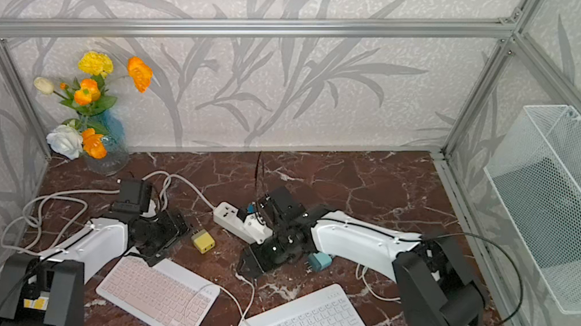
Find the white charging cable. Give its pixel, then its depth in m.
(364, 278), 0.953 m
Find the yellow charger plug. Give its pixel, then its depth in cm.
(202, 240), 101.6 cm
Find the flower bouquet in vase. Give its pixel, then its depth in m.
(95, 136), 0.903 m
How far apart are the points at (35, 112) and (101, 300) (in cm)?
55.5
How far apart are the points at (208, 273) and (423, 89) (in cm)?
74.6
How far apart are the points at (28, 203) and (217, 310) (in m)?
0.59
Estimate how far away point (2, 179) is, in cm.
105.1
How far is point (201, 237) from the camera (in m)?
1.02
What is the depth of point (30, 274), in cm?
53.0
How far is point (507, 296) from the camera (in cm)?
99.5
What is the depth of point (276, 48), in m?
1.03
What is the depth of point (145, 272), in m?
0.98
